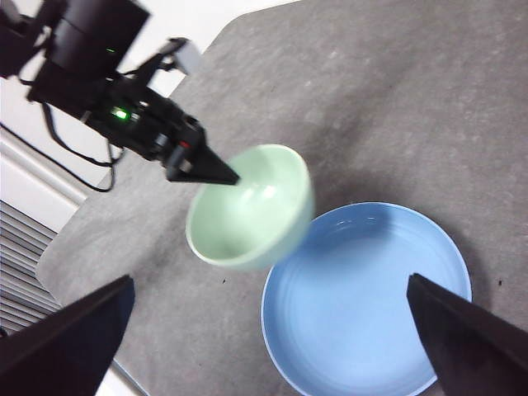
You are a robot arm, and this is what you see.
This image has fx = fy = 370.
gripper to the blue plate at (340, 330) move?? left right up down fwd back
Answer: Move 2.6 inches right, 6.9 inches down and 7.1 inches forward.
Along the direction of approach, how far does the green bowl at (246, 224) lie ahead of the tips?
Answer: Roughly 11.2 inches.
The gripper needs to line up with the green bowl at (246, 224); what side-to-side move does that take?
Answer: 1.1 inches left.
